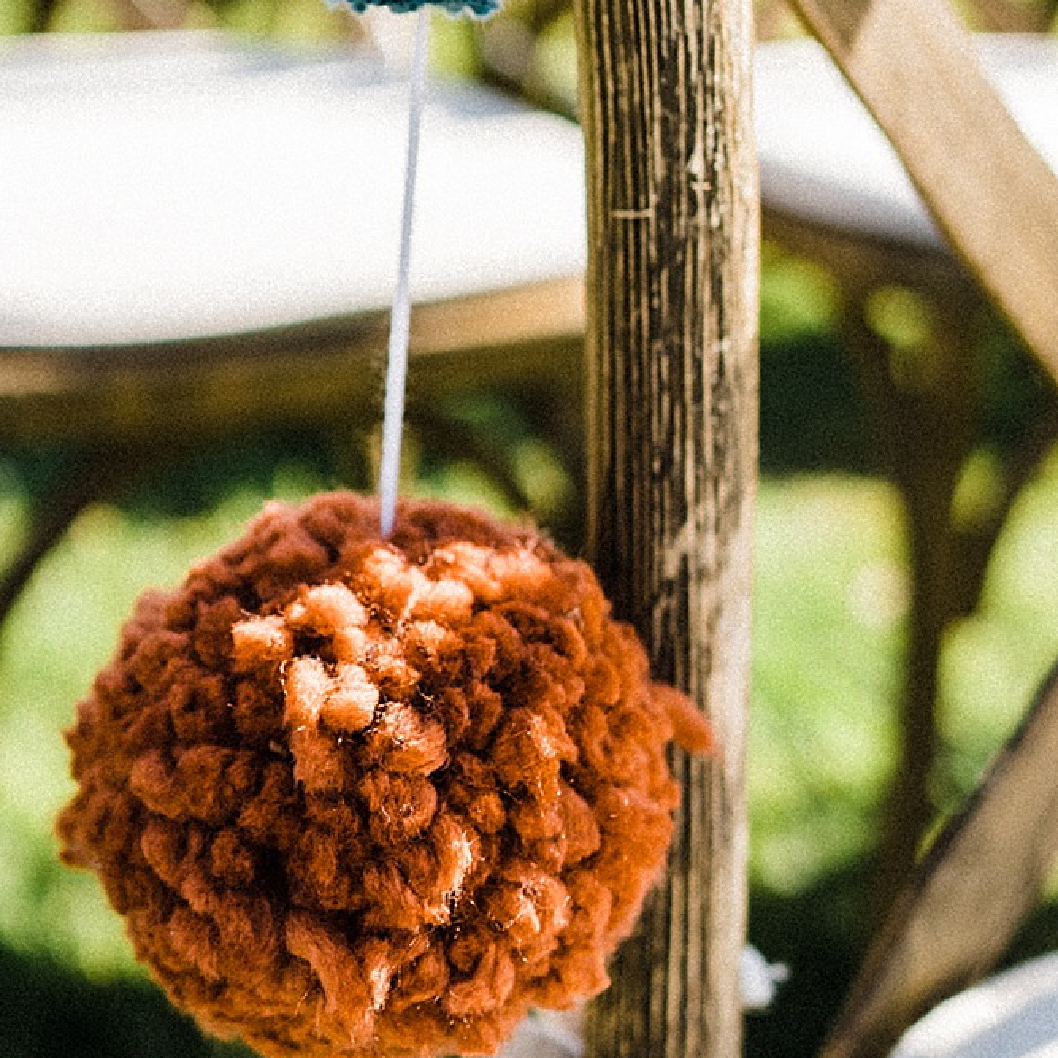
Q: I want to know how far the rust orange pom-pom near (375, 785) is from the camera. I need it in m.
A: ~0.430 metres
Q: How far is pixel (417, 933) away from the rust orange pom-pom near (375, 785) (m)?
A: ~0.024 metres
Q: is the camera less than 0.2 metres away from pixel (243, 738)
A: no
Q: Could you estimate how far pixel (417, 933) is from the camera (m)?
A: ~0.432 metres
Q: What depth would a depth sensor at the camera report for pixel (330, 589) (m)?
A: ~0.449 metres
Q: How far is pixel (243, 738) located from pixel (330, 589) (m)?
A: ~0.028 metres
